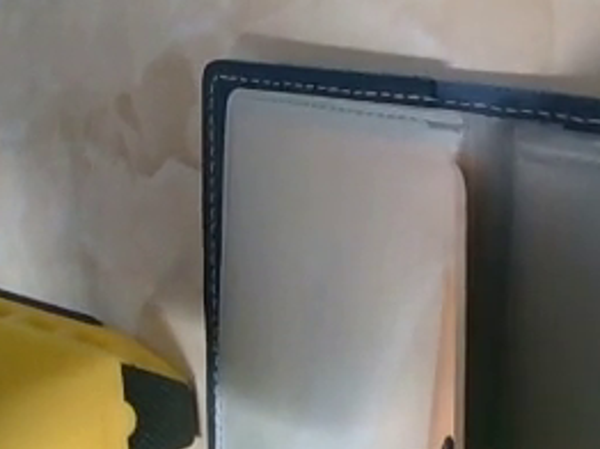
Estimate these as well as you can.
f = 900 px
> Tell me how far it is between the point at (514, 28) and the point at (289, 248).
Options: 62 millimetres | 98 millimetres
62 millimetres
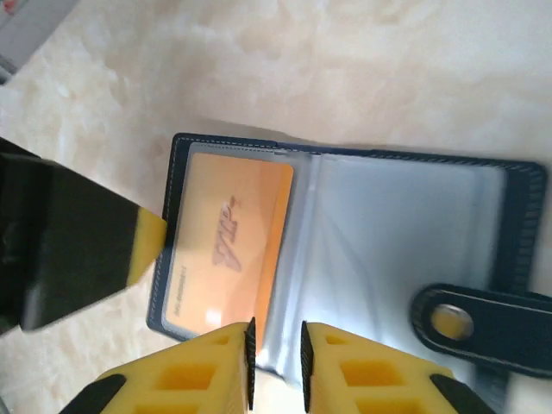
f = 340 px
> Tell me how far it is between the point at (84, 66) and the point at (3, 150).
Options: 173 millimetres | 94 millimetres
173 millimetres
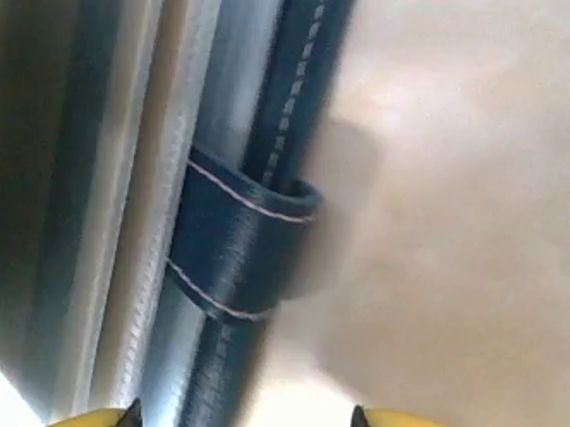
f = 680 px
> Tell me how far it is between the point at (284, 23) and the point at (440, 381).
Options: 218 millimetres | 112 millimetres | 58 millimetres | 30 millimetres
58 millimetres
